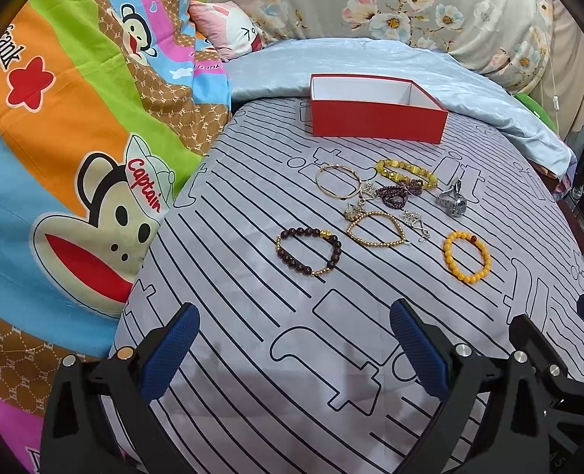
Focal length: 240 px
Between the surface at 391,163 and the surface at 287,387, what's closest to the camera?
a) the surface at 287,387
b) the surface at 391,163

a

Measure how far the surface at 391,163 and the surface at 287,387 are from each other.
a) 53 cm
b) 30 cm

b

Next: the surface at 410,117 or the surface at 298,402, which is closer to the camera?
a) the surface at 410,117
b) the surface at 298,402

b

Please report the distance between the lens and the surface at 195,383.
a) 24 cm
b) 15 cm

b

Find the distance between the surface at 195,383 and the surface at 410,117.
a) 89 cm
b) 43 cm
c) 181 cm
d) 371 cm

b

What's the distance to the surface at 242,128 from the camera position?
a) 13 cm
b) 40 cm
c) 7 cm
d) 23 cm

b

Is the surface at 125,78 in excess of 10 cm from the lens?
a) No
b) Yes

b

